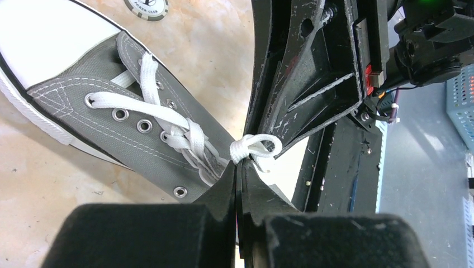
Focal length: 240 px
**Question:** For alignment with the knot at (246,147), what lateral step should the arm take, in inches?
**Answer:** right: 0.1

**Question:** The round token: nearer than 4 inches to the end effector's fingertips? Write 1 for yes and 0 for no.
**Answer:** 0

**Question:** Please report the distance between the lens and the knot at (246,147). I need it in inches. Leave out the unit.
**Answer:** 5.2

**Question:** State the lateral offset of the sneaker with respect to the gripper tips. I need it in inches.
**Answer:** left: 3.5

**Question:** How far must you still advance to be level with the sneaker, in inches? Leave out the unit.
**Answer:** 1.2

